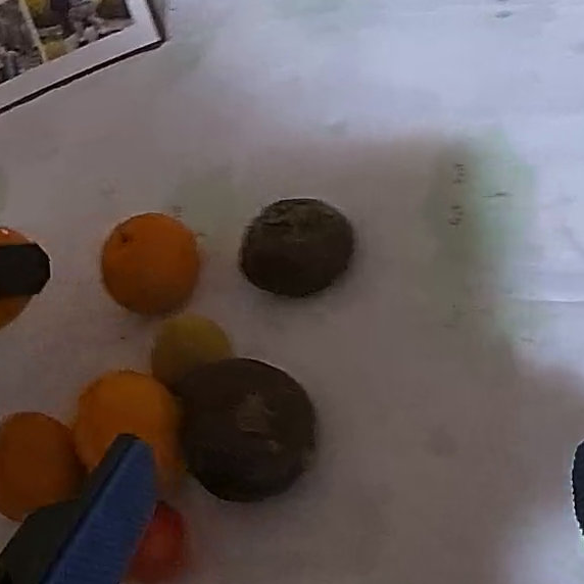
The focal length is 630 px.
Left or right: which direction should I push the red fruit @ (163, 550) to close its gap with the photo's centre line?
Right
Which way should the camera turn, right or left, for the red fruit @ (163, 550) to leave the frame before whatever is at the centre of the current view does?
Right
